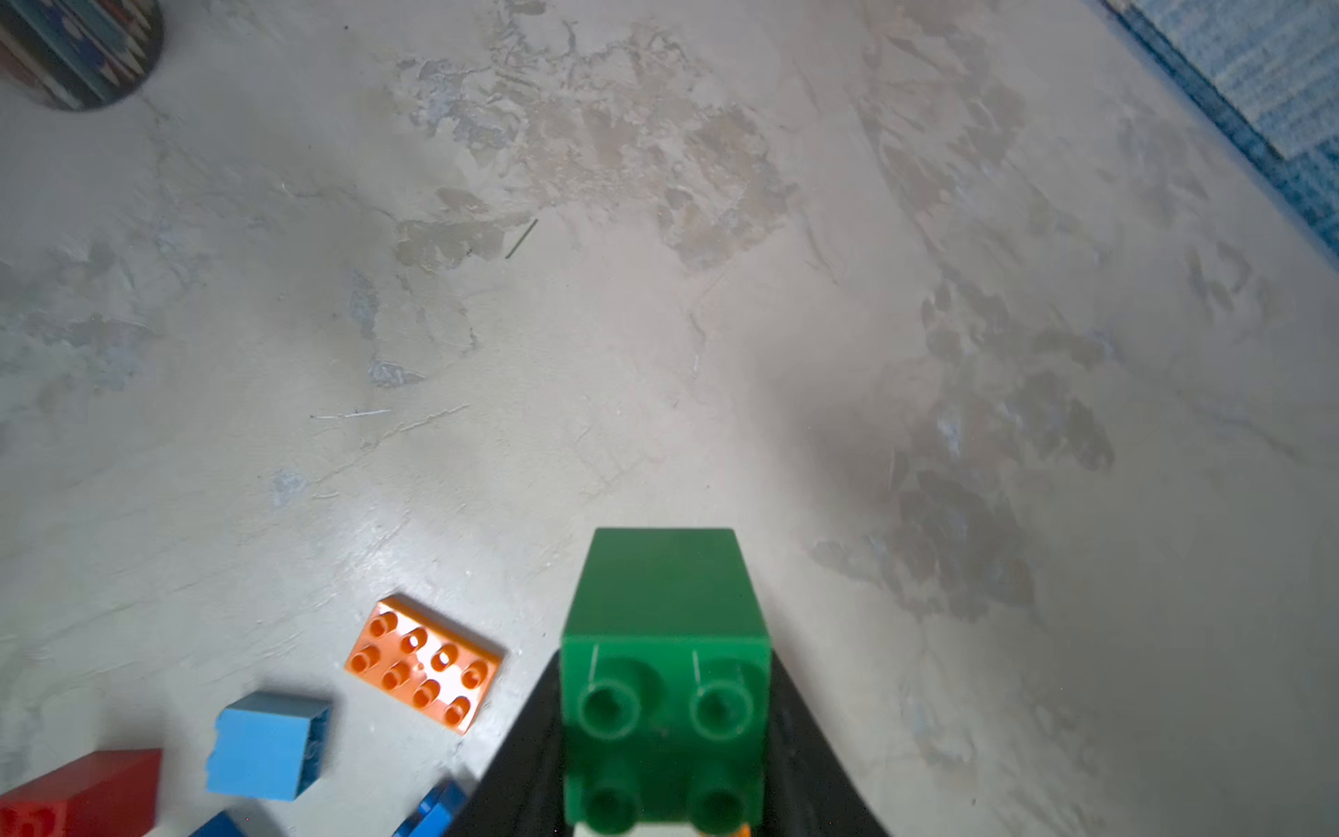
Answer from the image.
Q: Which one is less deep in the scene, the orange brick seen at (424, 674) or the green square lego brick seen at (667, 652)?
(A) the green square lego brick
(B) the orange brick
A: (A) the green square lego brick
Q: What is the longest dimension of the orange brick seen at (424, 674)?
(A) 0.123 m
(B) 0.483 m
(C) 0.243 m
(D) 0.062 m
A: (D) 0.062 m
